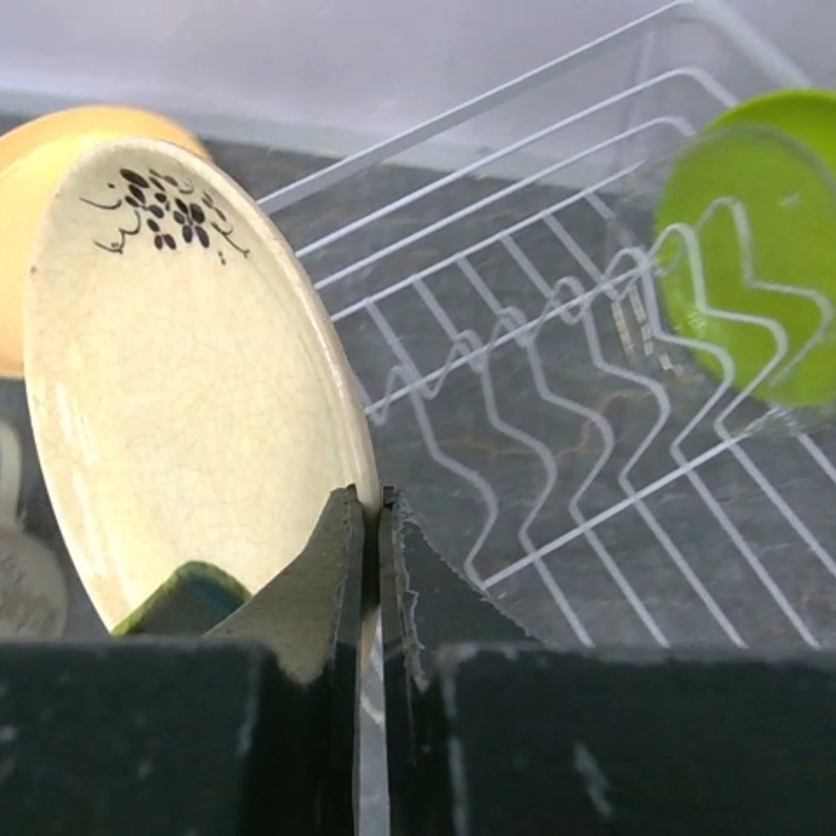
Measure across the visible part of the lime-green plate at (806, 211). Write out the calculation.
Actual span ~ 14.3 cm
Edge pixels: (800, 89), (818, 405)
Span in the image = sqrt((818 - 800)**2 + (405 - 89)**2) = 317 px
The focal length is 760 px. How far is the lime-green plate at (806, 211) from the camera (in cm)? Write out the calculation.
Depth = focal length * actual span / span in the image = 760 * 14.3 / 317 = 34.3 cm
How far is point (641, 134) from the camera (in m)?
0.444
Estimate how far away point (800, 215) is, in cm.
33.3
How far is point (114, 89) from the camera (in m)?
0.542
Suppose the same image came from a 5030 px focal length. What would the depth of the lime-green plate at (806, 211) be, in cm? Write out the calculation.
Depth = focal length * actual span / span in the image = 5030 * 14.3 / 317 = 226.9 cm
